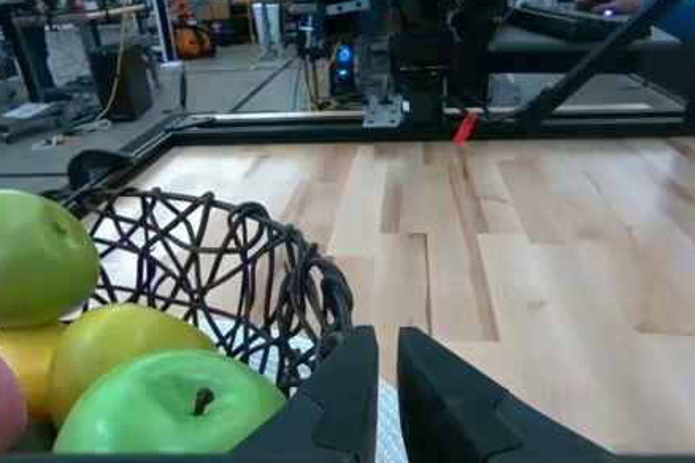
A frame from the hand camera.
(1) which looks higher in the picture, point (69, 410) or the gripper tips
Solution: The gripper tips
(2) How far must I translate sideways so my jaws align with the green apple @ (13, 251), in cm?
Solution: Left by 17.9 cm
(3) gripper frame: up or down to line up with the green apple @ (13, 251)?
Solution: Down
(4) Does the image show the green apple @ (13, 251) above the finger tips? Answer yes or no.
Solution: Yes
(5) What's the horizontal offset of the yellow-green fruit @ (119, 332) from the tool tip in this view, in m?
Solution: Left by 0.115 m
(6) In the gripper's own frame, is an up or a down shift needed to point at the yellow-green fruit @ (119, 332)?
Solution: Down
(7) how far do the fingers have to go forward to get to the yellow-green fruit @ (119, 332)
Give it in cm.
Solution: Approximately 11.9 cm
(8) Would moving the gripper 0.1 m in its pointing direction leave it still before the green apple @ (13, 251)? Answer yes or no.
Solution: Yes
